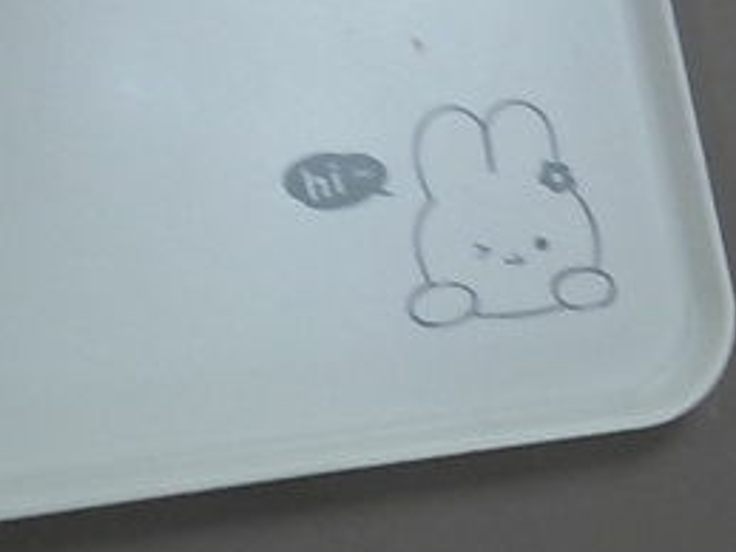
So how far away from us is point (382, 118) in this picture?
37 centimeters

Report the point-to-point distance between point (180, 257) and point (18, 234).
4 centimeters

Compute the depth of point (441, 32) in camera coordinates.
38 centimeters

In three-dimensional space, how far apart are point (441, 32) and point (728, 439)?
14 centimeters

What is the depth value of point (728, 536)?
36 centimeters

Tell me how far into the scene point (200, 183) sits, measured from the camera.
35 centimeters

